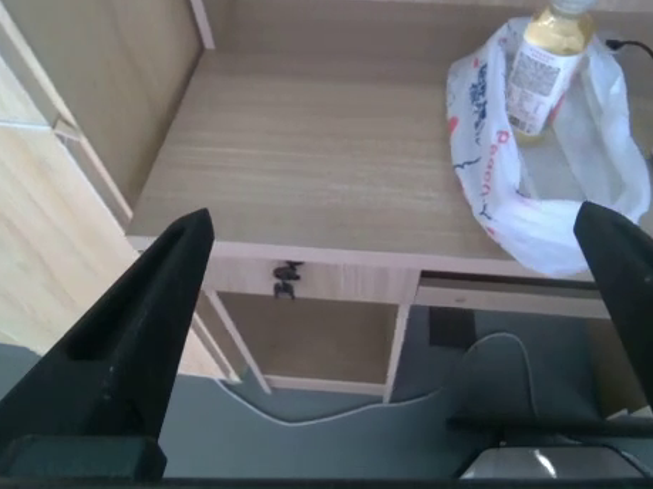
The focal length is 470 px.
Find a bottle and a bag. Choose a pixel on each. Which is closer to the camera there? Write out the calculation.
Bottle: at (558, 31), depth ≈ 46.5 cm
Bag: at (527, 223), depth ≈ 42.1 cm
Comparison: 42.1 < 46.5
Closer to the camera: bag
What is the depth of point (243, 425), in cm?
108.0
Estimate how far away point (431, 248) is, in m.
0.491
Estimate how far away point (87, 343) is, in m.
0.086
